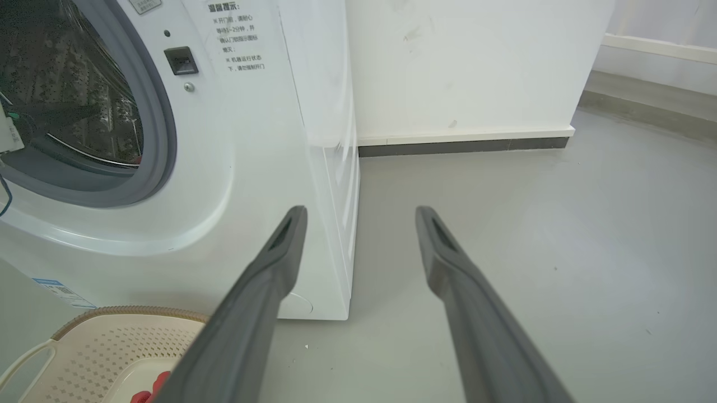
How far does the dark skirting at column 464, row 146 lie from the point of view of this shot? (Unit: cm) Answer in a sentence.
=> Seen from the camera, the dark skirting at column 464, row 146 lies at a depth of 92.2 centimeters.
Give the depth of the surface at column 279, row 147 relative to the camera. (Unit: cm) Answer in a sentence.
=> Along the camera's viewing axis, the surface at column 279, row 147 is 26.9 centimeters out.
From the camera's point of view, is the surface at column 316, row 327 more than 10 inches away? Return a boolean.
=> True
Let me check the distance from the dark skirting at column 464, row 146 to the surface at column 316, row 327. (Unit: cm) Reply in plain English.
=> Straight-line distance, the dark skirting at column 464, row 146 to the surface at column 316, row 327: 72.5 centimeters.
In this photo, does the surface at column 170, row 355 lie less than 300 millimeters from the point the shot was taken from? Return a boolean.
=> False
